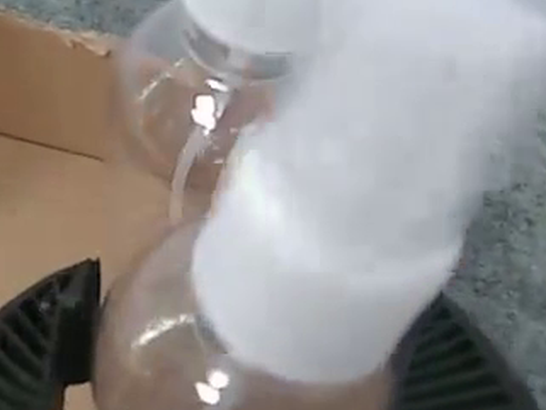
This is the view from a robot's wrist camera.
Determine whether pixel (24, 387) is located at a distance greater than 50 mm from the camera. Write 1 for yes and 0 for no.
1
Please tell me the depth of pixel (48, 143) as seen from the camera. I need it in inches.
11.5 in
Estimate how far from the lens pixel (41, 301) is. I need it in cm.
11.7 cm
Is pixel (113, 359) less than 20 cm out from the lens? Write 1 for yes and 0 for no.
1
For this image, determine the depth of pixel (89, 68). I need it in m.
0.265 m
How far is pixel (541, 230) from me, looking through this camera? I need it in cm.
30.2 cm
